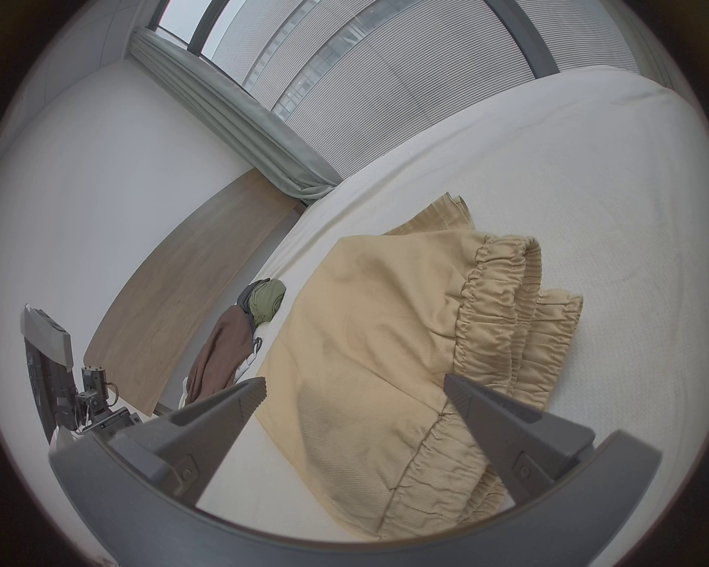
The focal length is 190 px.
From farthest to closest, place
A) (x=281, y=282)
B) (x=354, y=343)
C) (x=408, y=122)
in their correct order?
(x=408, y=122) → (x=281, y=282) → (x=354, y=343)

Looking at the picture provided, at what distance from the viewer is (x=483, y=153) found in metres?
0.221

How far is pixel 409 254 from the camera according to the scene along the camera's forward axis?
133 millimetres

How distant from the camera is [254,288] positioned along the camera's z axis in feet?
1.600

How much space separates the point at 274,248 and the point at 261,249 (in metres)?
0.082

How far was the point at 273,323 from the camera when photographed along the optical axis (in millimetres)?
361

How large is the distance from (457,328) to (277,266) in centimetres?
66.6

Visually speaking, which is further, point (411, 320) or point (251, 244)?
point (251, 244)

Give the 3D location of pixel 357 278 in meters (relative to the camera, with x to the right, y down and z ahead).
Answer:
(0.004, -0.005, 0.167)

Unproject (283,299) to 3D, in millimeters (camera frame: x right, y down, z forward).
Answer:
(-150, 33, 399)

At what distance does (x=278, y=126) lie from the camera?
86.8cm

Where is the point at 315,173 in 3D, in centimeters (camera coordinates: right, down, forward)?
(-22.8, -67.8, 105.6)

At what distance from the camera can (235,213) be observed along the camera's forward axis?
925 millimetres

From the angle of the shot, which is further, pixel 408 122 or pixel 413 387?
pixel 408 122

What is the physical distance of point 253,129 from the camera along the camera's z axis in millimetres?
856

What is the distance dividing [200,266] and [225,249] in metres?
0.157

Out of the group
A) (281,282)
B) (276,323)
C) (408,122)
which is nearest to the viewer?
(276,323)

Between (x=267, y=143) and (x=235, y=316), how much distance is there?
1.068 metres

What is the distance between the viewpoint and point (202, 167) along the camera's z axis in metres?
0.852

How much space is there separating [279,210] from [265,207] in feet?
0.313

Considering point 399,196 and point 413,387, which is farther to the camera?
point 399,196

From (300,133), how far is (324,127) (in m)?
0.166

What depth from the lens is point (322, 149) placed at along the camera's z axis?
102.9 centimetres
